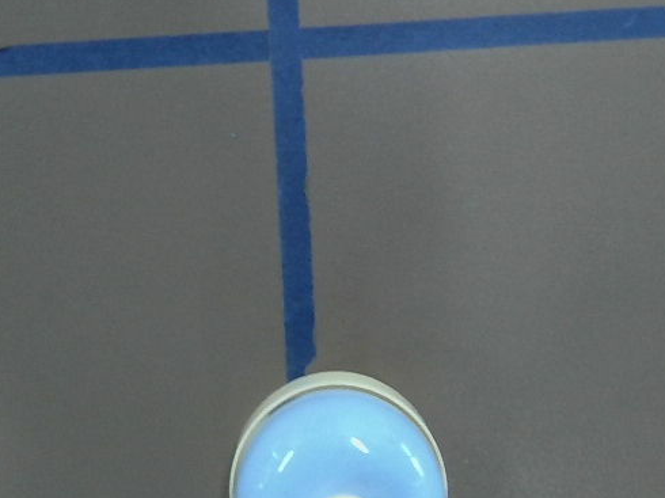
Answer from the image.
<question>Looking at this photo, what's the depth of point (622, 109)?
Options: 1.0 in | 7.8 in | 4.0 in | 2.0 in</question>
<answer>7.8 in</answer>
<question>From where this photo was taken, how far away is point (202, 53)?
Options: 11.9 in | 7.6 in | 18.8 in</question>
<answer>7.6 in</answer>
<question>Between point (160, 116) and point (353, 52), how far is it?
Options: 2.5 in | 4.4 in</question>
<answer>2.5 in</answer>
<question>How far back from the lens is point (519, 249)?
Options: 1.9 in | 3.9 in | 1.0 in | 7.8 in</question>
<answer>7.8 in</answer>
